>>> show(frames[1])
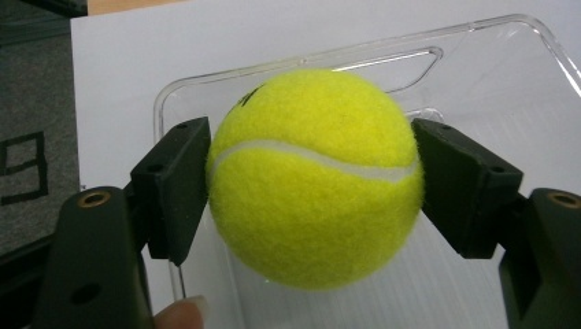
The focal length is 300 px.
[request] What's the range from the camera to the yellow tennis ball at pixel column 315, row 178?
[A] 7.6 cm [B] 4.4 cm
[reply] A
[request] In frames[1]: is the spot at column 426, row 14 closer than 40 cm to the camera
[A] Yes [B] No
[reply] A
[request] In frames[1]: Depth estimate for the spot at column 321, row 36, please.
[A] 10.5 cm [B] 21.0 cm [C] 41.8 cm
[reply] B
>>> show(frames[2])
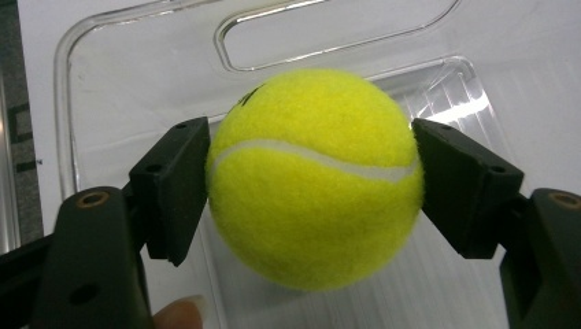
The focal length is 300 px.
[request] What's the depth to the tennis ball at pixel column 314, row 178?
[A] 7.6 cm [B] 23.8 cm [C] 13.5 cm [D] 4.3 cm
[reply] A
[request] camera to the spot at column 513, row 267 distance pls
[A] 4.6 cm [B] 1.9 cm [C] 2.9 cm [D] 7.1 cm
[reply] D
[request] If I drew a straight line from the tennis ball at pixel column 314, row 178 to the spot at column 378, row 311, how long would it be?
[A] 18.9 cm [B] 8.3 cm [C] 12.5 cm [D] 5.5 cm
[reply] B
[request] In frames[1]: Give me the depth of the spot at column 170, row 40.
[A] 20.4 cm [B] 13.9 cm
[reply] A
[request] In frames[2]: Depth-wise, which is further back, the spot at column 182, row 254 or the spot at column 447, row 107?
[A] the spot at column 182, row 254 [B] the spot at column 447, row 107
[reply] B
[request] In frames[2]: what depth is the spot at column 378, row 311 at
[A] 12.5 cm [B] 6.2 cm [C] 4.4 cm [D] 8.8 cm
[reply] A
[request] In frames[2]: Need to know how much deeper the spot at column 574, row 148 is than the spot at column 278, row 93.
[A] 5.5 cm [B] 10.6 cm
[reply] A
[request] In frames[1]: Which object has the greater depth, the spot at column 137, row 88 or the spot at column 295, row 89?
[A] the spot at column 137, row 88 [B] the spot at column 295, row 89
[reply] A
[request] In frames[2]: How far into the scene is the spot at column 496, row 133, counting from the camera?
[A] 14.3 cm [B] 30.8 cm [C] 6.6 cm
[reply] A
